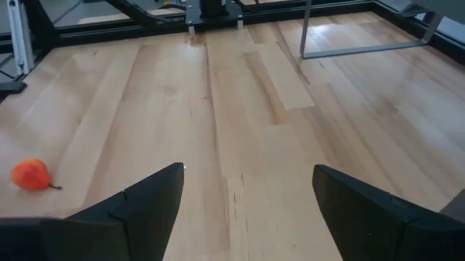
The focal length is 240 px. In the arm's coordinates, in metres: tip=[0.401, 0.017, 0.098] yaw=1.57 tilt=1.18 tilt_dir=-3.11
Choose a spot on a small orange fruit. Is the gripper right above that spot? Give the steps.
Small orange fruit: pixel (31, 178)
Spot straight below the gripper: (254, 259)
Gap right in the image ~ -0.222 m
Gap up in the image ~ 0.076 m
Image right, in the arm's axes = (cos(yaw), sin(yaw)) = (cos(1.57), sin(1.57)) = (0.001, 1.000)
Image up, in the arm's axes = (-sin(yaw), cos(yaw)) = (-1.000, 0.001)
Move = gap right * image right + gap up * image up = -0.222 * (0.001, 1.000) + 0.076 * (-1.000, 0.001) = (-0.076, -0.222) m
New position = tip + move = (0.401, 0.017) + (-0.076, -0.222) = (0.325, -0.205) m
Length of the move = sqrt((-0.076)**2 + (-0.222)**2) = 0.235 m
Lined up (within 0.02 m)? 0.235 >= 0.02, so no
